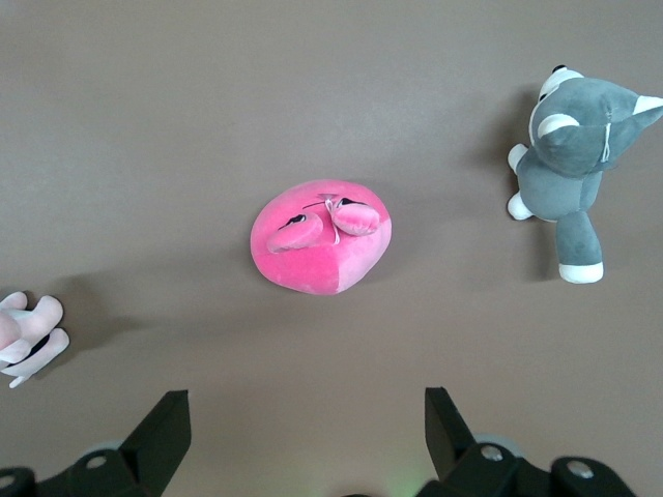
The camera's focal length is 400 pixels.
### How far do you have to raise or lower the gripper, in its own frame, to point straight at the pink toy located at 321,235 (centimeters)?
4.2 cm up.

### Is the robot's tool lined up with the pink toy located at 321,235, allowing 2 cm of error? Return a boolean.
false

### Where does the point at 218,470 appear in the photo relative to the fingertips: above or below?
Below.

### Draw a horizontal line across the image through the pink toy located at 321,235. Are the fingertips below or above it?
Below.

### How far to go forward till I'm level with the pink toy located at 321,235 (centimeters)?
Approx. 29.3 cm.

